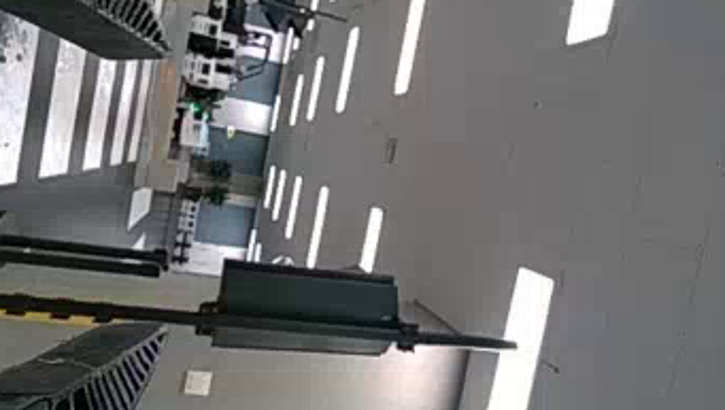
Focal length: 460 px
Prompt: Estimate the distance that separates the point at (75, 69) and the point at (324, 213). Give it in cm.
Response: 400 cm or so.

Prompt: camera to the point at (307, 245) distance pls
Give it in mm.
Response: Its depth is about 7330 mm.

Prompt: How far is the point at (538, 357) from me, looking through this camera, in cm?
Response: Roughly 228 cm.

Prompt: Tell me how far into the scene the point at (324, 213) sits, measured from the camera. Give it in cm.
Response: Estimated at 668 cm.

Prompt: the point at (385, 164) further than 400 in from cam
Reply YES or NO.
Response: NO

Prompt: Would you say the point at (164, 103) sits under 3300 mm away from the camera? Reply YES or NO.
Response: NO

